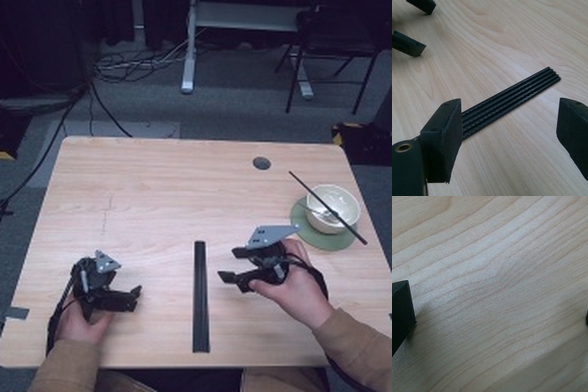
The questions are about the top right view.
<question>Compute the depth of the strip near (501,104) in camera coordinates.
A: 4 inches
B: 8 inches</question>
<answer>B</answer>
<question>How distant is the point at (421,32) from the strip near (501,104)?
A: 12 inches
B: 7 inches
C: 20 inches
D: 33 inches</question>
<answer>B</answer>
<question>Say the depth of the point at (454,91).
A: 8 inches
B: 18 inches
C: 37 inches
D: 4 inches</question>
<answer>A</answer>
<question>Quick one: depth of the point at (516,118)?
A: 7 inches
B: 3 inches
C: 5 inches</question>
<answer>A</answer>
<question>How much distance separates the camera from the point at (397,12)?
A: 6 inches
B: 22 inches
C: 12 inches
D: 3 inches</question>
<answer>C</answer>
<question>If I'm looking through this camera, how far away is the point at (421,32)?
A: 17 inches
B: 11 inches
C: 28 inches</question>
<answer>B</answer>
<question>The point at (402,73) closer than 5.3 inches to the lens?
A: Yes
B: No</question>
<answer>B</answer>
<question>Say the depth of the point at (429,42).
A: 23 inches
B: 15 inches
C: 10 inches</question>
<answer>C</answer>
